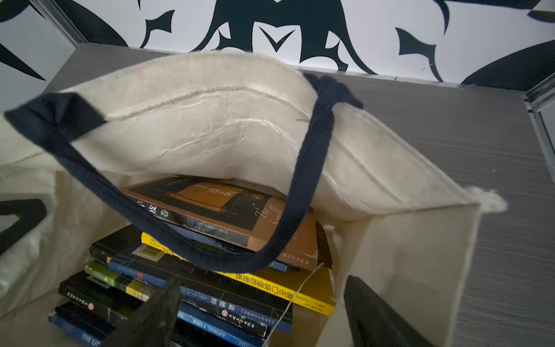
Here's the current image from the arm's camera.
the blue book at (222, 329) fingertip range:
12 cm.
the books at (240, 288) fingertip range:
12 cm.
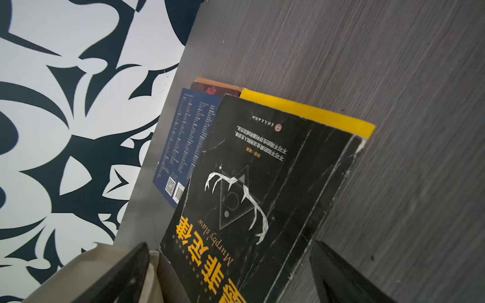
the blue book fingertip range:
22 cm.
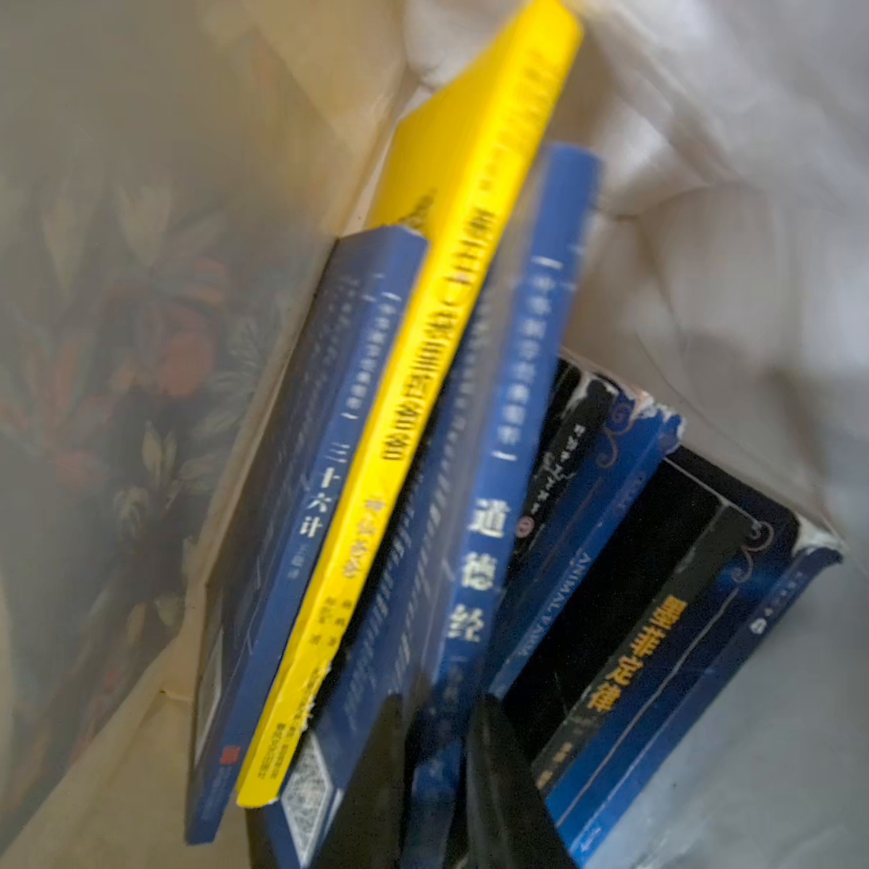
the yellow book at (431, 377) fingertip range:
7 cm.
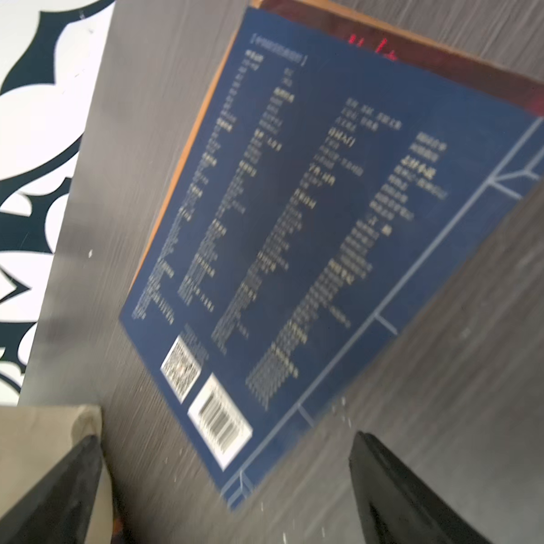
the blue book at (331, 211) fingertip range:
10 cm.
